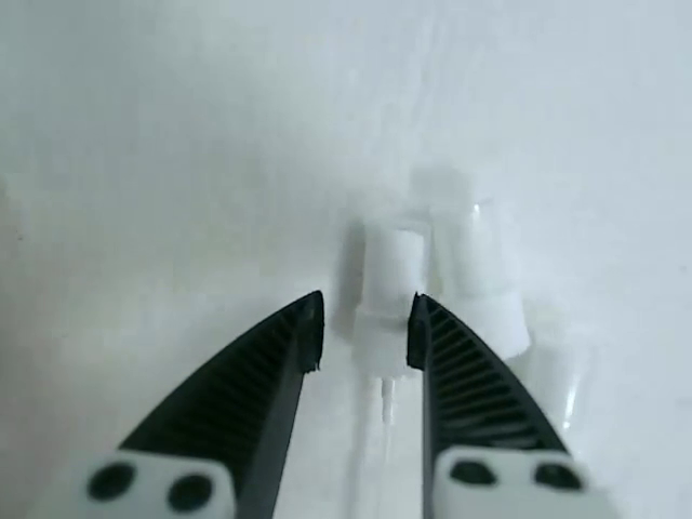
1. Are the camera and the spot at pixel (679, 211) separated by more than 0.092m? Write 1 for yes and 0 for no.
1
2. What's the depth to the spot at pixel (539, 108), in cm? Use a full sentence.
The camera is separated from the spot at pixel (539, 108) by 17.7cm.
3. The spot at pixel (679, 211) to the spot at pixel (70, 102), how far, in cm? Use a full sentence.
Measured point to point, the spot at pixel (679, 211) and the spot at pixel (70, 102) are 22.3cm apart.
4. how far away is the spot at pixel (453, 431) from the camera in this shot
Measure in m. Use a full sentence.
The distance from the camera to the spot at pixel (453, 431) is 0.090m.
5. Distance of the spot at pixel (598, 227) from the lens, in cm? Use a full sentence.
From the viewpoint of this photo, the spot at pixel (598, 227) is 18.6cm away.
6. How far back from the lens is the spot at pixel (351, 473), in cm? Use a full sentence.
The depth of the spot at pixel (351, 473) is 19.1cm.
